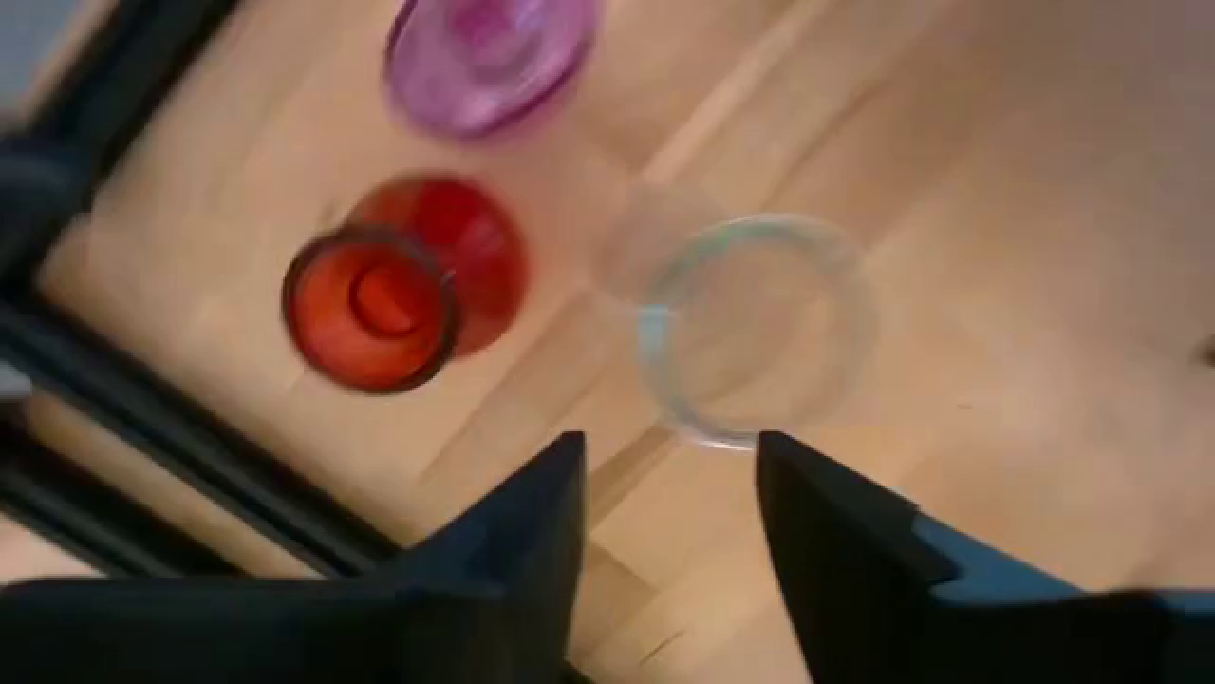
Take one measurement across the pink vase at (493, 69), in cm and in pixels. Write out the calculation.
Physical span ≈ 5.1 cm
Opposite edges: (386, 69), (578, 69)
Apparent span = 578 - 386 = 192 px
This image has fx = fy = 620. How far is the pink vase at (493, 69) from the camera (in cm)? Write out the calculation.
Distance = focal length * physical span / apparent span = 620 * 5.1 / 192 = 16.5 cm
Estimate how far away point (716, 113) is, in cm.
23.8
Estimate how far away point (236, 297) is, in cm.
24.0
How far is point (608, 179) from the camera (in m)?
0.241
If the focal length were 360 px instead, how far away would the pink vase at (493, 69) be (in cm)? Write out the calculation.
Distance = focal length * physical span / apparent span = 360 * 5.1 / 192 = 9.6 cm
